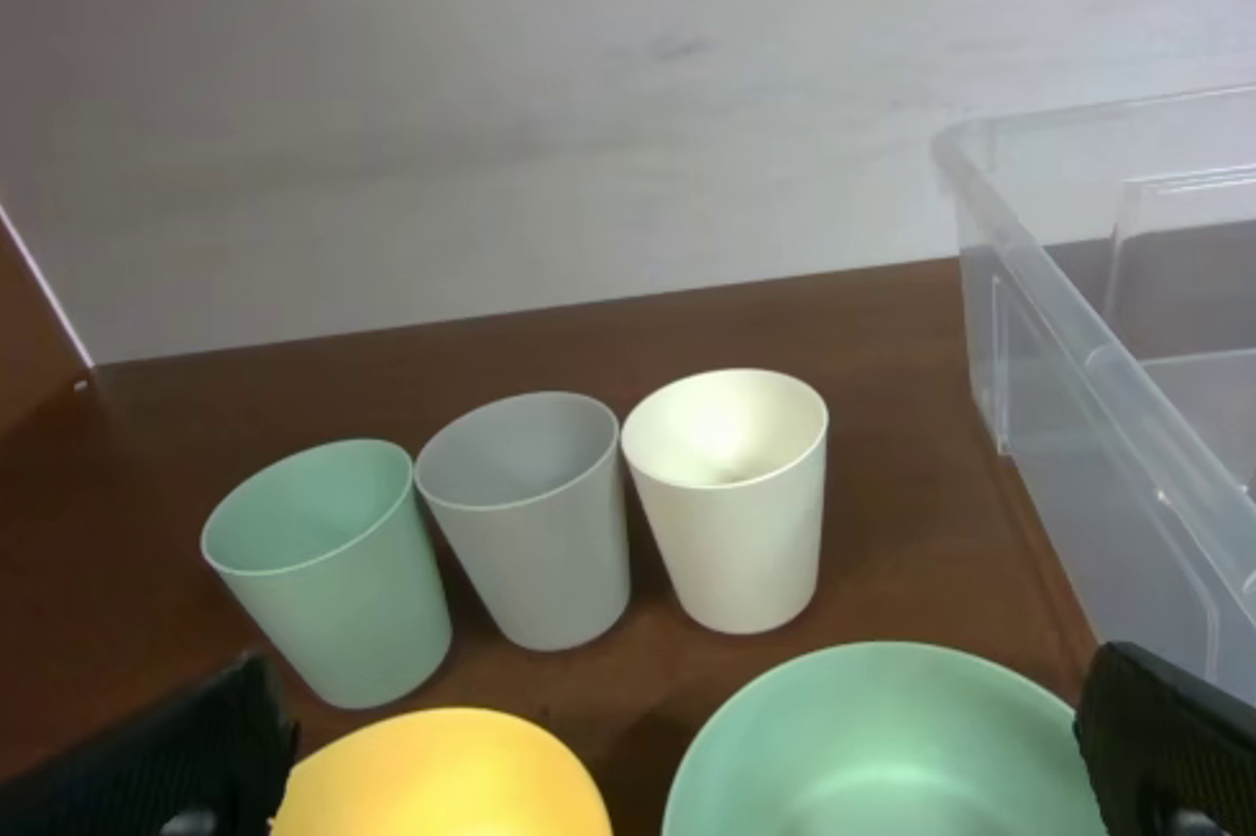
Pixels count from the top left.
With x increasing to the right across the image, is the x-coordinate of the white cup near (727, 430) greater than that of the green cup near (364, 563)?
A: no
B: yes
B

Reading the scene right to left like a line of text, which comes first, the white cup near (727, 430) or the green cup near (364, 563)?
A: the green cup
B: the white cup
B

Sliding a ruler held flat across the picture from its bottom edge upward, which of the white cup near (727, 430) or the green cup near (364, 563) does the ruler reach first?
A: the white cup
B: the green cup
B

